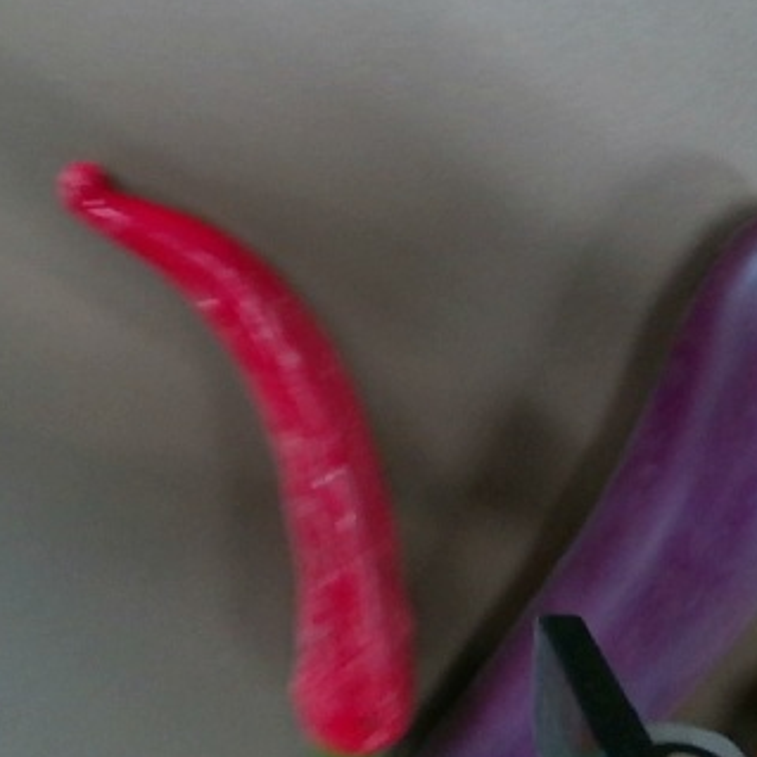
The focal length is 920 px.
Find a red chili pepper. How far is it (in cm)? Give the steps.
Position in the image: (354, 677)
Edge pixels: (167, 208), (406, 727)
Apparent size = sqrt((406 - 167)^2 + (727 - 208)^2) = 571 px
Real size: about 14.4 cm
Depth = focal length * real size / apparent size = 920 * 14.4 / 571 = 23.2 cm
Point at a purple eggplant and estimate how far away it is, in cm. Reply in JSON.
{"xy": [682, 549], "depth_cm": 19.4}
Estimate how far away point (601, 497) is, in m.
0.214
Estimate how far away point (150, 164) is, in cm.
21.1
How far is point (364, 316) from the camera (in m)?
0.219
